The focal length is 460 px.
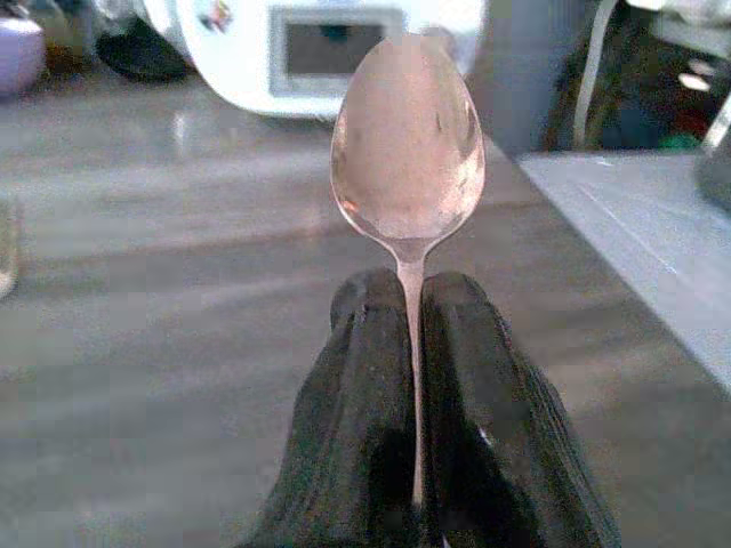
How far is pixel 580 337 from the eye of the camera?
0.21 metres

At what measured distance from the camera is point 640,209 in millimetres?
325

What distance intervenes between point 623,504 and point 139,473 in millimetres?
157

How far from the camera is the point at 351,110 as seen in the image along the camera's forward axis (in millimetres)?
123

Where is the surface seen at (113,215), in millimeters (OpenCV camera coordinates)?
(-161, -32, 294)

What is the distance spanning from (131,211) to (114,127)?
0.18m

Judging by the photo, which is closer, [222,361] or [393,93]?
[393,93]

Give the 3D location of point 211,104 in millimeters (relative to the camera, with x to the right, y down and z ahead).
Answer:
(-162, -170, 485)

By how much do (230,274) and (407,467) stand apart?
7.73 inches

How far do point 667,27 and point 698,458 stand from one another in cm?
47.7

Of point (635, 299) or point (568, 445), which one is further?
point (635, 299)

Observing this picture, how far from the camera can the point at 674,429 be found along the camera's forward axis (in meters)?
0.17

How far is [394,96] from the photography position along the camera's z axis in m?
0.12

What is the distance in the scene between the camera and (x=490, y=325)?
2.95 inches

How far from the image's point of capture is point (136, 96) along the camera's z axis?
506mm

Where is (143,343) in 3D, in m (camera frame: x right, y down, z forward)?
(-0.097, 0.034, 0.201)

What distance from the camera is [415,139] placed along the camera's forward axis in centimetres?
11.7

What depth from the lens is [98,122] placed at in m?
0.44

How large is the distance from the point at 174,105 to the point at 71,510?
43.4cm

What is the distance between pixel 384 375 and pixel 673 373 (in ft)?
0.59

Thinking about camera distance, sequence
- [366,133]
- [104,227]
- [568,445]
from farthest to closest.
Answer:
[104,227], [366,133], [568,445]

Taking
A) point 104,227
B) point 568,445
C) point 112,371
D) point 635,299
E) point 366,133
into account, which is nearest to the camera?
point 568,445

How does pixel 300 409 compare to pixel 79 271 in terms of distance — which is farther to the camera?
pixel 79 271
